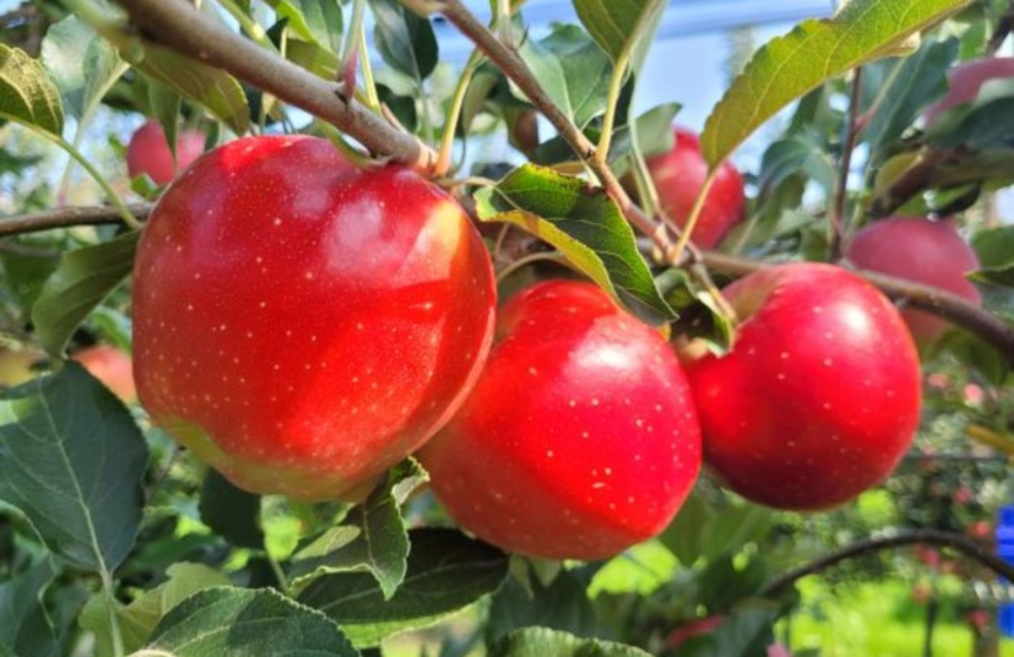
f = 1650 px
is the apple cluster at (522, 385) further away than 30 cm from cam
Return a boolean.
true

Estimate, in the real 3D scene, the distance from the spot at (235, 232) to the apple cluster at (522, 385). Use centimeters.
9.4 cm

which one is more distant the green leaf at (420, 589) or the spot at (268, 151)
the green leaf at (420, 589)

